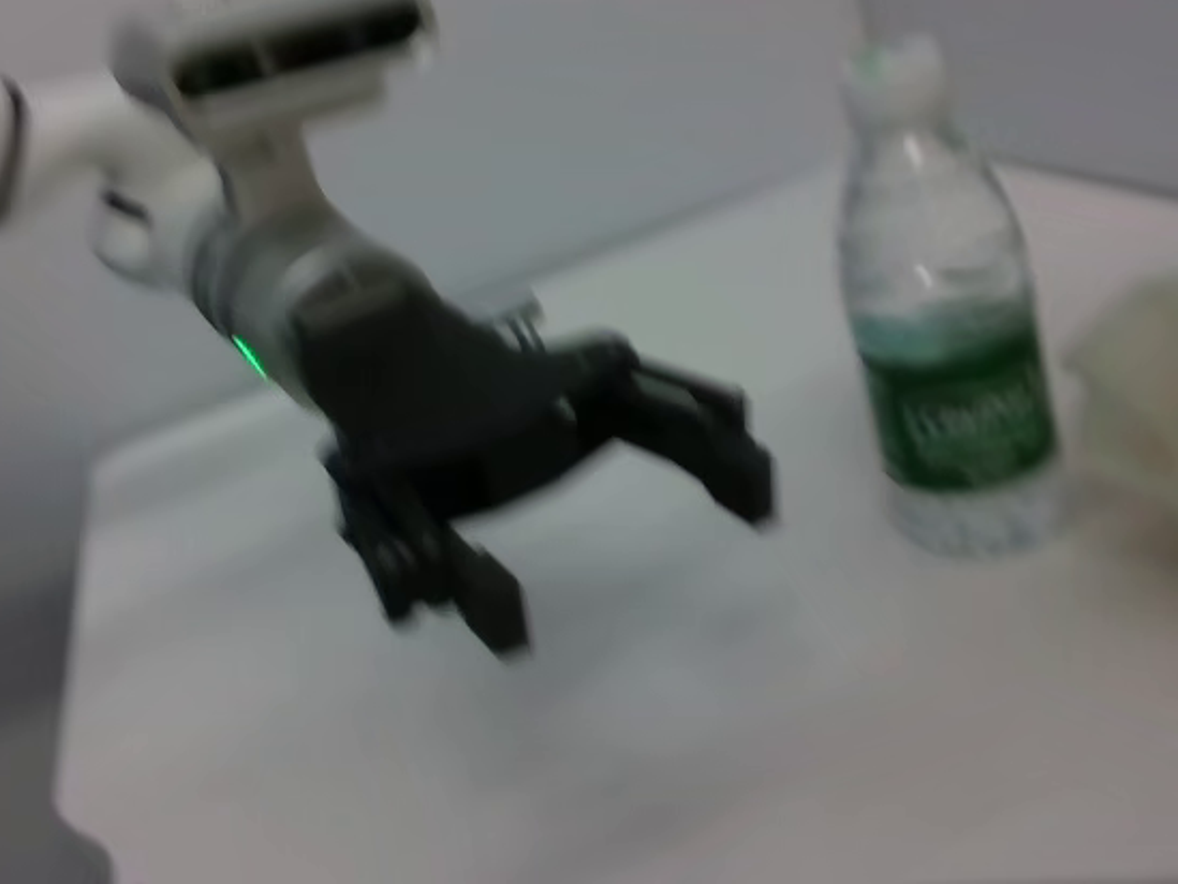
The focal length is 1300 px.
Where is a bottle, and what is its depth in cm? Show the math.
Position in the image: (936, 284)
Opposite edges: (886, 48), (994, 551)
Span in the image = sqrt((994 - 886)**2 + (551 - 48)**2) = 514 px
True span ~ 17.3 cm
Depth = focal length * true span / span in the image = 1300 * 17.3 / 514 = 43.8 cm
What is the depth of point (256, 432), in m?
0.80
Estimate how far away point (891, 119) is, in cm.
40.5
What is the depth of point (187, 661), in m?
0.56
